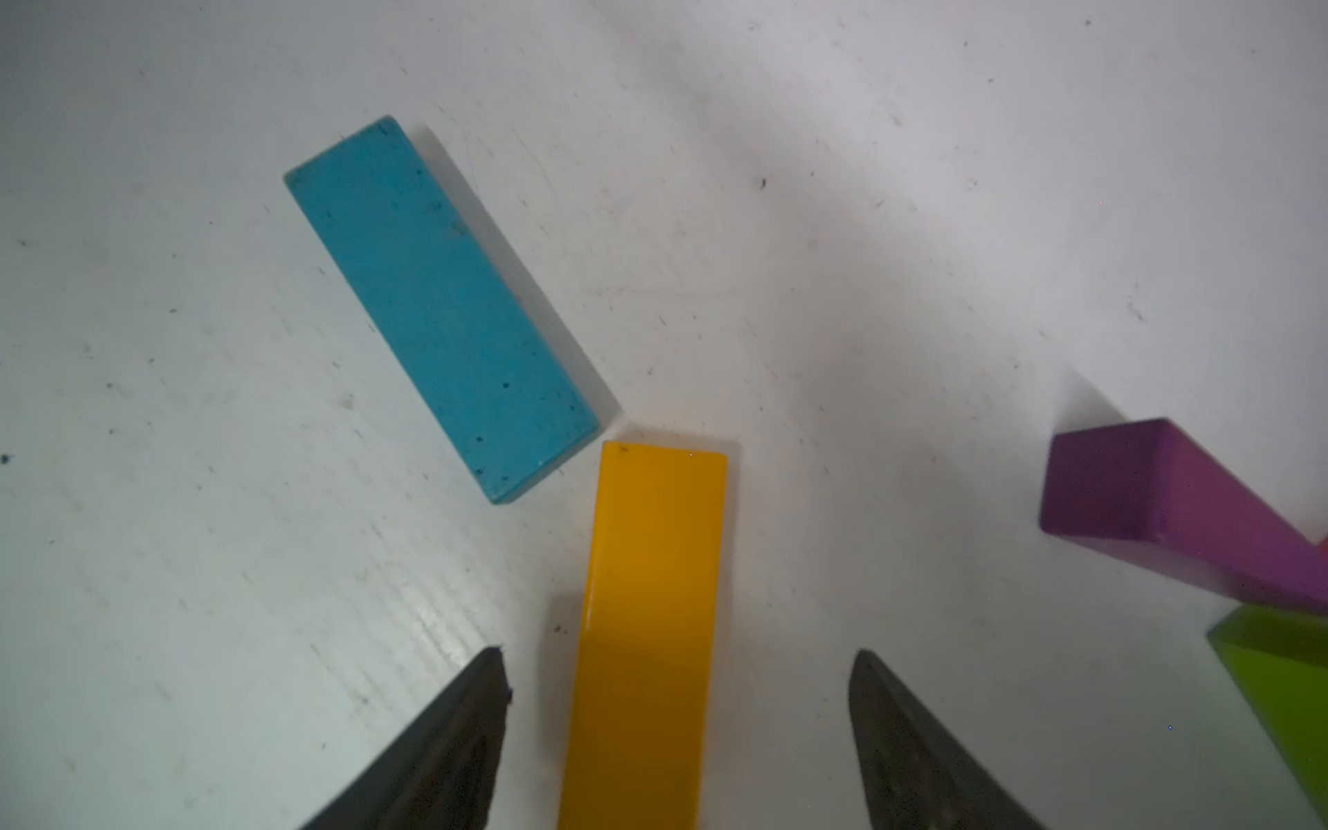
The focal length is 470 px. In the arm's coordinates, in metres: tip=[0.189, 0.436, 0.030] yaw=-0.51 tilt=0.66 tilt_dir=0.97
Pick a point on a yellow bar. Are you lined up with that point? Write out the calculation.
Yellow bar: pixel (648, 610)
Going straight down, the gripper lands at: (670, 670)
Offset right in the image ≈ -0.004 m
Offset up in the image ≈ 0.011 m
Image right, in the arm's axes = (cos(yaw), sin(yaw)) = (cos(-0.51), sin(-0.51)) = (0.873, -0.488)
Image up, in the arm's axes = (-sin(yaw), cos(yaw)) = (0.488, 0.873)
Move = offset right × image right + offset up × image up = -0.004 × (0.873, -0.488) + 0.011 × (0.488, 0.873) = (0.002, 0.012) m
New position = tip + move = (0.189, 0.436) + (0.002, 0.012) = (0.191, 0.448) m
Distance to move = √(0.002² + 0.012²) = 0.012 m
Lined up (within 0.02 m)? 0.012 < 0.02, so yes
